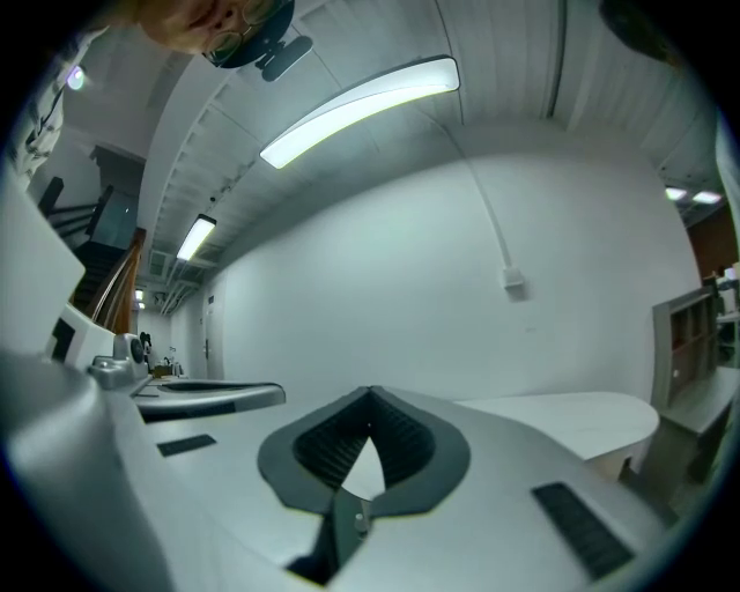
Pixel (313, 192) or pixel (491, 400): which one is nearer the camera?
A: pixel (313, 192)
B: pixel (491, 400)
B: pixel (491, 400)
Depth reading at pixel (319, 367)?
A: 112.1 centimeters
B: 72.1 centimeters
A: 112.1 centimeters
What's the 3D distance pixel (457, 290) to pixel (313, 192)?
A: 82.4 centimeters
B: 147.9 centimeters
B: 147.9 centimeters
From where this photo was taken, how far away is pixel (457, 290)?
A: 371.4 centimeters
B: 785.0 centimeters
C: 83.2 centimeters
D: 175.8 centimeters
C: 83.2 centimeters
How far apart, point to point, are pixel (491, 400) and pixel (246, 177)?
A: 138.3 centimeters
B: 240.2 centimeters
B: 240.2 centimeters
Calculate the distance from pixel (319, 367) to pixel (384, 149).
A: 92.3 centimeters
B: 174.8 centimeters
B: 174.8 centimeters
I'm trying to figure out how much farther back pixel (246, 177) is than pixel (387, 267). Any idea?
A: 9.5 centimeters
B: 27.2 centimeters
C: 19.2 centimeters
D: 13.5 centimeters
C: 19.2 centimeters
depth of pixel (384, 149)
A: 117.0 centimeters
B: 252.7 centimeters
A: 117.0 centimeters
